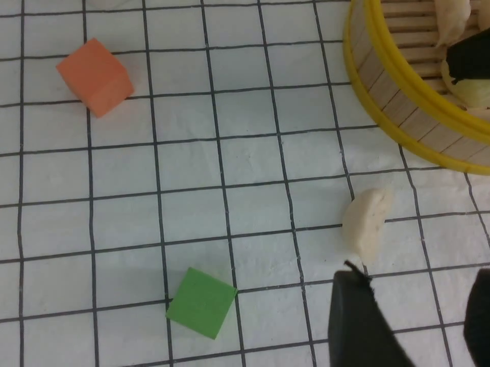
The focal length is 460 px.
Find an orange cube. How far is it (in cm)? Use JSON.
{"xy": [94, 76], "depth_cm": 33.1}
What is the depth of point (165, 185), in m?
0.348
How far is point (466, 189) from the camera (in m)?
0.372
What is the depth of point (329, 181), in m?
0.362
